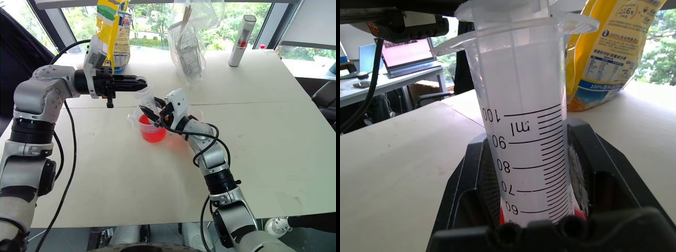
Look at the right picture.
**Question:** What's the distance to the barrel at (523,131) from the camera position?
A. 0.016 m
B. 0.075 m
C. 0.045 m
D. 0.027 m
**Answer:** B

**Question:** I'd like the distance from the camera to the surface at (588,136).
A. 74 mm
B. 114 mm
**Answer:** A

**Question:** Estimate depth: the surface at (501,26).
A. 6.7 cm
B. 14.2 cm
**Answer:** A

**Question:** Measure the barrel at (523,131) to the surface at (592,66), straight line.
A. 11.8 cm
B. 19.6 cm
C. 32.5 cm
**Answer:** C

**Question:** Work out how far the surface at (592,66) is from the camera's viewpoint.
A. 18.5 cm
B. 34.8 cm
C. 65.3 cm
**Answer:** B

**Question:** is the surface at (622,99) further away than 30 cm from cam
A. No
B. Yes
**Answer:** B

